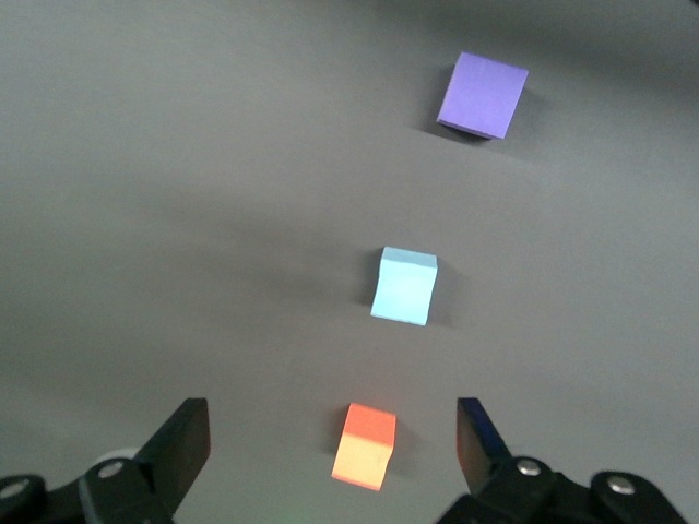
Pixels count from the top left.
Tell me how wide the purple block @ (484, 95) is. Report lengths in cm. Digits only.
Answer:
6.5
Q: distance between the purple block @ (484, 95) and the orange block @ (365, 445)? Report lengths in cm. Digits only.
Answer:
39.0
